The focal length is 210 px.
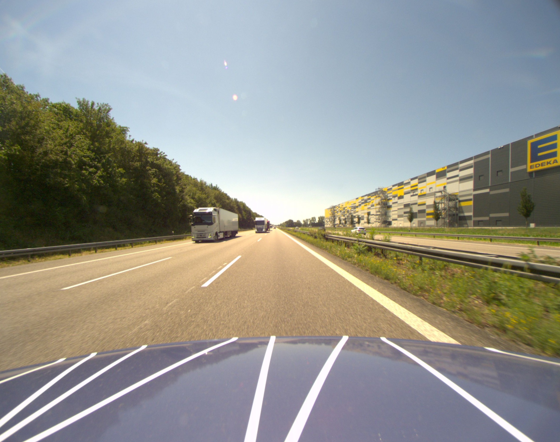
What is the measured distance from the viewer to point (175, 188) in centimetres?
3591

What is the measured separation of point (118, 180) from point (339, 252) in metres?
24.0

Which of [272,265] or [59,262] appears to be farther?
[59,262]

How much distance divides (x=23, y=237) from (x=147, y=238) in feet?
39.6

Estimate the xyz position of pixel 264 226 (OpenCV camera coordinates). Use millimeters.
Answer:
(-3995, 1439, 54204)

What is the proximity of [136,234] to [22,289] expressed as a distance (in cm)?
2227

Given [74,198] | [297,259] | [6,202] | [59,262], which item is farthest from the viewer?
[74,198]

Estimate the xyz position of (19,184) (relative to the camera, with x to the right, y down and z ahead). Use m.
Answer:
(-18.54, -2.54, 14.71)

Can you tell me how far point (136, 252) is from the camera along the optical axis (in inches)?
600

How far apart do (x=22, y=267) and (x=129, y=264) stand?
214 inches

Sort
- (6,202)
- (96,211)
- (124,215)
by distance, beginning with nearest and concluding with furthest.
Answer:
(6,202), (96,211), (124,215)

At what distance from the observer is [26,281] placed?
711 cm

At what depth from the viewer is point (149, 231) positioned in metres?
28.7

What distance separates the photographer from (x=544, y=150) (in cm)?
6449

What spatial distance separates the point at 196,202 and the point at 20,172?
110 feet

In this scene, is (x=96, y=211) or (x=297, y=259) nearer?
(x=297, y=259)

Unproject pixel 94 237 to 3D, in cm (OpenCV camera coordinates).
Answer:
(-1701, 156, 1903)

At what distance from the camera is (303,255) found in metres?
12.0

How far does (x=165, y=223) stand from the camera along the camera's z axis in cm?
3355

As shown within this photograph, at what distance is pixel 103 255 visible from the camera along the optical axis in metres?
14.4

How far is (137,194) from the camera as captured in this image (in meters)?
27.9

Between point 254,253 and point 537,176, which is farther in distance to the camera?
point 537,176

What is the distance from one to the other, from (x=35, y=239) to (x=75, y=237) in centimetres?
260
